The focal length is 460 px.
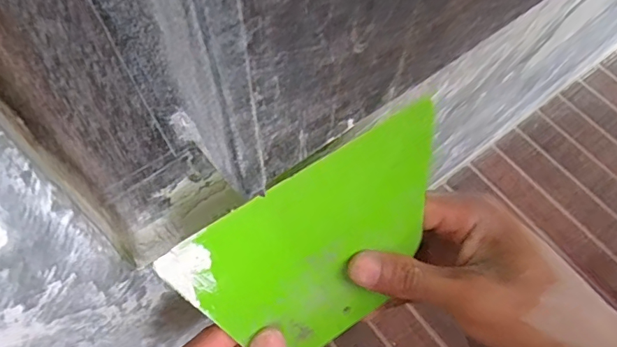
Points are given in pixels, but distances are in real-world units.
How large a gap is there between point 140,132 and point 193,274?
0.180ft

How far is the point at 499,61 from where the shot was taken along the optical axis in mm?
302

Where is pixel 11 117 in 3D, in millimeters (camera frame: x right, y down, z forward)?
(-72, -13, 112)

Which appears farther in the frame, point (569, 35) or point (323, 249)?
point (569, 35)

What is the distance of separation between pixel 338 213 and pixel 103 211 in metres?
0.090

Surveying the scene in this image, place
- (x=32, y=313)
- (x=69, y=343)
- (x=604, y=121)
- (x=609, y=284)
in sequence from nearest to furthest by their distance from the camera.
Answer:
(x=32, y=313) → (x=69, y=343) → (x=609, y=284) → (x=604, y=121)

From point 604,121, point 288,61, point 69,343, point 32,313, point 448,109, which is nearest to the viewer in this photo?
point 288,61

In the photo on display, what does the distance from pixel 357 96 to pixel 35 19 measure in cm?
9.3

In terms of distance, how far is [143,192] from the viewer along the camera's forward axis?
0.171 m

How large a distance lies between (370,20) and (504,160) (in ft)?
1.432

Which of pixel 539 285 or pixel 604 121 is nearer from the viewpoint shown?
pixel 539 285

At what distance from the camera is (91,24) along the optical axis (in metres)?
0.110

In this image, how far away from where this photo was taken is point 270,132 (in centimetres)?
13.4

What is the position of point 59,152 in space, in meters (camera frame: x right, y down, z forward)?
(-0.071, -0.006, 0.130)

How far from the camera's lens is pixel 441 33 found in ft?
0.528

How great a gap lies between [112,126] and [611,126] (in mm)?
585

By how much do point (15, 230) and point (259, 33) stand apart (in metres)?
0.083

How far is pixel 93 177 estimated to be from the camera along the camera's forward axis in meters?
0.148

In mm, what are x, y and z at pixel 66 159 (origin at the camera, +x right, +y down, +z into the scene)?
(-70, -4, 134)

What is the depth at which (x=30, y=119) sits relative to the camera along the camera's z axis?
4.58 inches

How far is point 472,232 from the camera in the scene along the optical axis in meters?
0.225

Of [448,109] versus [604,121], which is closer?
[448,109]

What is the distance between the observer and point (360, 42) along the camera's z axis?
0.132 meters
